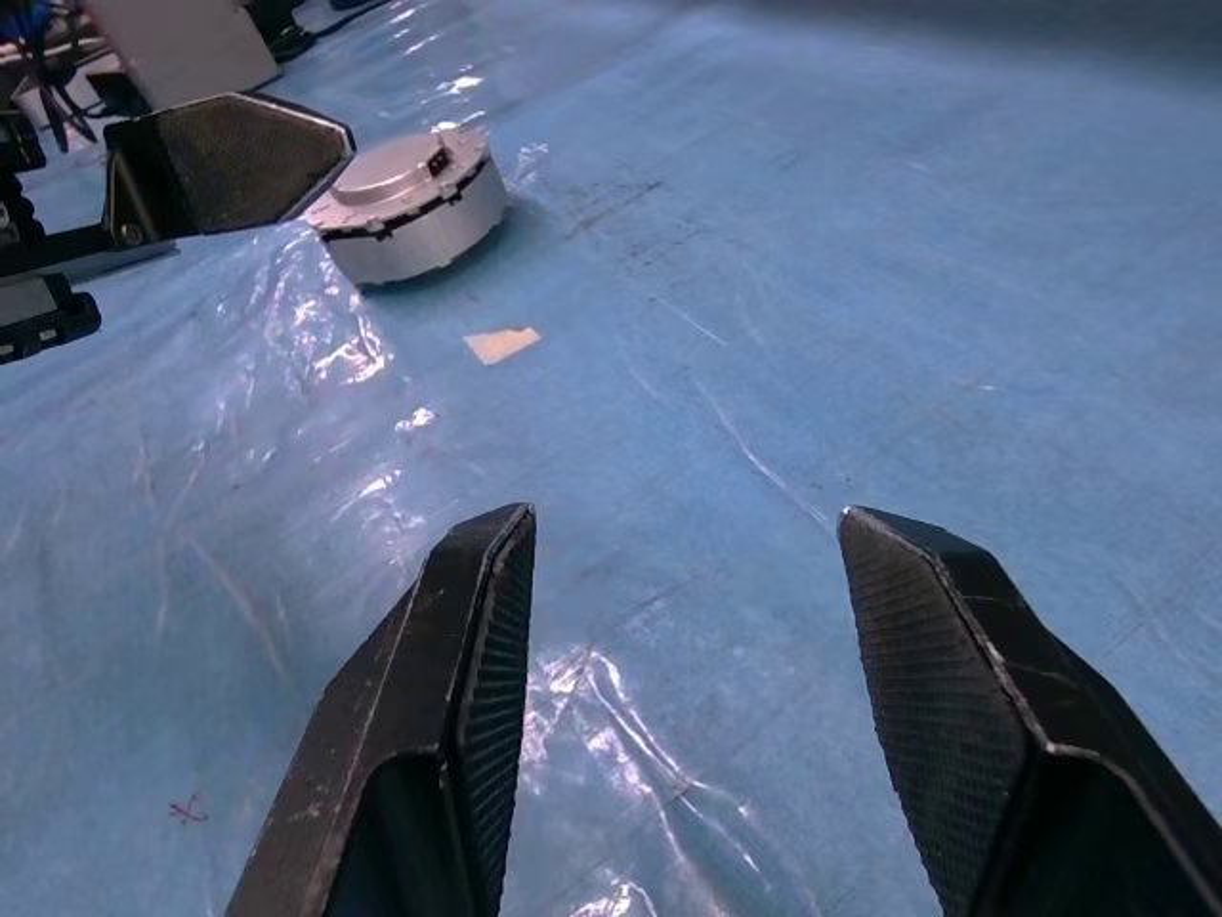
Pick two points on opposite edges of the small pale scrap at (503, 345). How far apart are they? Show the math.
Actual span ≈ 2.7 cm
Edges: (474, 351), (540, 339)
Apparent span = √((540 - 474)² + (351 - 339)²) = 67 px
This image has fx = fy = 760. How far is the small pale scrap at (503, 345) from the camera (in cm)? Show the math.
Depth = focal length × actual span / apparent span = 760 × 2.7 / 67 = 30.6 cm
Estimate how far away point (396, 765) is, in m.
0.061
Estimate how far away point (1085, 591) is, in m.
0.163
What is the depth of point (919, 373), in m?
0.222
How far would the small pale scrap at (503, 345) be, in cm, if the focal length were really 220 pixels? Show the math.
Depth = focal length × actual span / apparent span = 220 × 2.7 / 67 = 8.9 cm
